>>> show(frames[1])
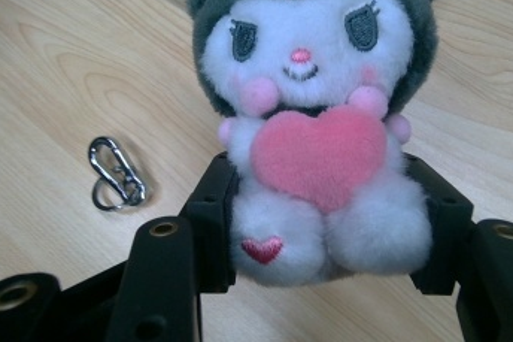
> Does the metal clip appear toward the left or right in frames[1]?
Left.
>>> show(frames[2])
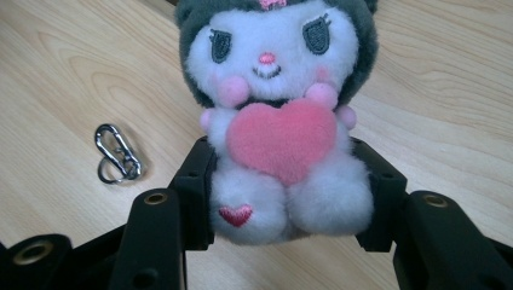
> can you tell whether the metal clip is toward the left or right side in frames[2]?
Left.
